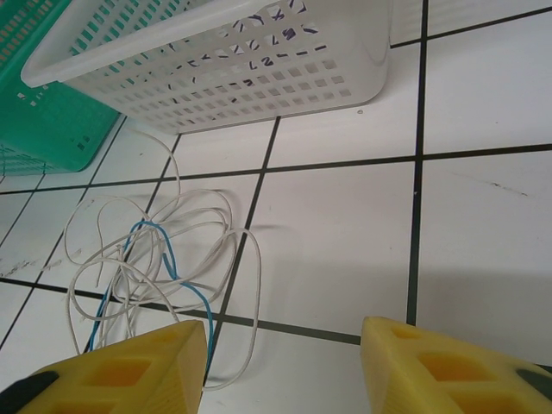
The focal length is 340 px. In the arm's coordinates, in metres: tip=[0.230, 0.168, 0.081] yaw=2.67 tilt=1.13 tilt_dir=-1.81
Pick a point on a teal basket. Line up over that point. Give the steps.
Teal basket: pixel (54, 128)
Going straight down, the gripper lands at: (356, 377)
Gap right in the picture ~ -0.229 m
Gap up in the picture ~ 0.212 m
Picture right, in the arm's axes = (cos(yaw), sin(yaw)) = (cos(2.67), sin(2.67)) = (-0.891, 0.454)
Picture up, in the arm's axes = (-sin(yaw), cos(yaw)) = (-0.454, -0.891)
Move = gap right * picture right + gap up * picture up = -0.229 * (-0.891, 0.454) + 0.212 * (-0.454, -0.891) = (0.108, -0.293) m
New position = tip + move = (0.230, 0.168) + (0.108, -0.293) = (0.338, -0.125) m
Length of the move = sqrt(0.108**2 + (-0.293)**2) = 0.312 m
Lined up before the move (within 0.02 m)? 0.312 >= 0.02, so no
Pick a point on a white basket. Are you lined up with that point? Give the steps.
White basket: pixel (181, 65)
Going straight down, the gripper lands at: (356, 377)
Gap right in the picture ~ -0.057 m
Gap up in the picture ~ 0.156 m
Picture right, in the arm's axes = (cos(yaw), sin(yaw)) = (cos(2.67), sin(2.67)) = (-0.891, 0.454)
Picture up, in the arm's axes = (-sin(yaw), cos(yaw)) = (-0.454, -0.891)
Move = gap right * picture right + gap up * picture up = -0.057 * (-0.891, 0.454) + 0.156 * (-0.454, -0.891) = (-0.020, -0.165) m
New position = tip + move = (0.230, 0.168) + (-0.020, -0.165) = (0.210, 0.003) m
Length of the move = sqrt((-0.020)**2 + (-0.165)**2) = 0.166 m
Lined up (within 0.02 m)? 0.166 >= 0.02, so no
